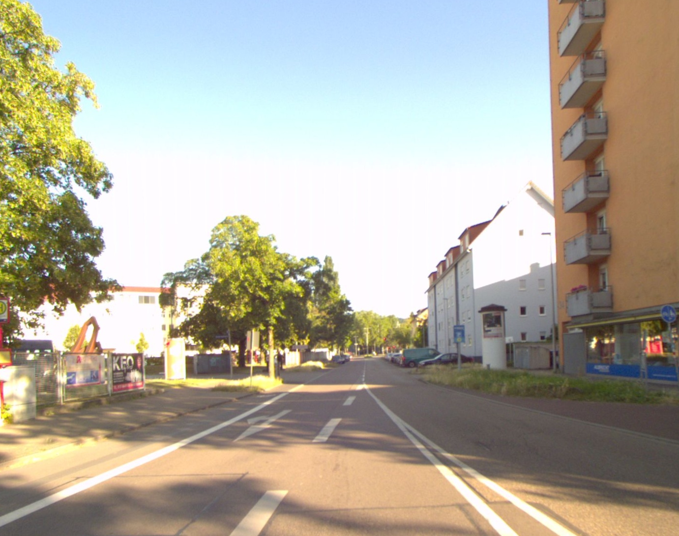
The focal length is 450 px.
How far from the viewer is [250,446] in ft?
26.9

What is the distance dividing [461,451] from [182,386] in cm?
1885

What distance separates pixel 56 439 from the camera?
916cm

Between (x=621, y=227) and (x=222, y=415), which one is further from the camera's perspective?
(x=621, y=227)

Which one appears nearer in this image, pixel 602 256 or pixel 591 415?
pixel 591 415

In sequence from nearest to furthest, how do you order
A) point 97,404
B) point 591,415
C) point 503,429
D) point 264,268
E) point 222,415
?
point 503,429, point 591,415, point 222,415, point 97,404, point 264,268

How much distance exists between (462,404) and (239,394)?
1026 centimetres

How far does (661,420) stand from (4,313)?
15.8 meters

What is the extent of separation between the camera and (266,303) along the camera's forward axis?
27.1 m

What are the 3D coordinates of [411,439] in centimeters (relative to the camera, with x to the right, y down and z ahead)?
(140, 332, 822)

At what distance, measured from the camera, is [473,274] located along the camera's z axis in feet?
157

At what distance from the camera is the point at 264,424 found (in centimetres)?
1091

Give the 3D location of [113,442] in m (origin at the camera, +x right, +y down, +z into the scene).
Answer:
(-4.98, 3.82, 9.32)

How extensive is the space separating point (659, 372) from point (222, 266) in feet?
66.8

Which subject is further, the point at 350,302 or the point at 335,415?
the point at 350,302

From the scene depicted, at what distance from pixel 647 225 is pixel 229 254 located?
1928 centimetres

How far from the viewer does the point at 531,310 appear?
153ft

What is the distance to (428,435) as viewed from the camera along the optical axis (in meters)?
8.72

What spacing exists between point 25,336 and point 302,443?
33.5ft

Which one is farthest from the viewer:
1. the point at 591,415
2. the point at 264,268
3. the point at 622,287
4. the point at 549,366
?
the point at 549,366

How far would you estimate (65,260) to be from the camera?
14863 millimetres

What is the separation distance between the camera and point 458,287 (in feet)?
189

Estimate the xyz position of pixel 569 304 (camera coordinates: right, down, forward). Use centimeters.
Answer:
(1204, 197, 2342)
